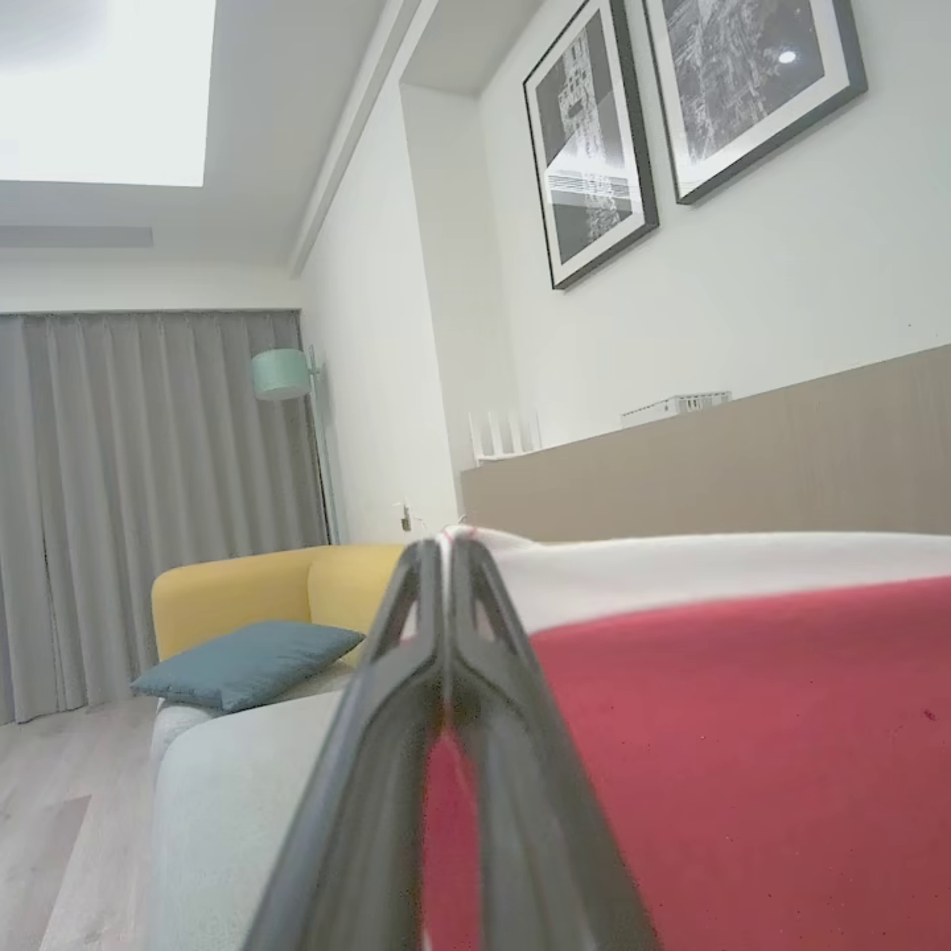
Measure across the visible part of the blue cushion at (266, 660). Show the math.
True size ≈ 51.2 cm
Edge pixels: (165, 701), (347, 629)
Size in the image = √((347 − 165)² + (701 − 629)²) = 196 px
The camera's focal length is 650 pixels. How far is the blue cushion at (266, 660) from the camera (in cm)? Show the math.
Depth = focal length × true size / size in the image = 650 × 51.2 / 196 = 169.8 cm
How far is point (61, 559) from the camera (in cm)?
329.9
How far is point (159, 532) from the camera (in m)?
3.497
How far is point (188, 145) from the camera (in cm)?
261.8
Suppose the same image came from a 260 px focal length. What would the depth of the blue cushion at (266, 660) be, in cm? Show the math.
Depth = focal length × true size / size in the image = 260 × 51.2 / 196 = 67.9 cm
